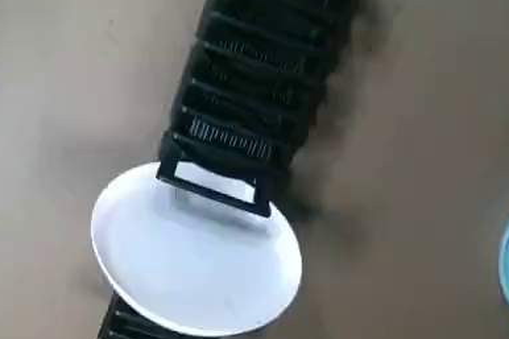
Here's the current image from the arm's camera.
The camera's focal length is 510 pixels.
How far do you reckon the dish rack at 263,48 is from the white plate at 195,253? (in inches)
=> 7.4
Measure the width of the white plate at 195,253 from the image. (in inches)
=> 7.1
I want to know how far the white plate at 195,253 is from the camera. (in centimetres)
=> 45.3
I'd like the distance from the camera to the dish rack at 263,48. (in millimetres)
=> 436
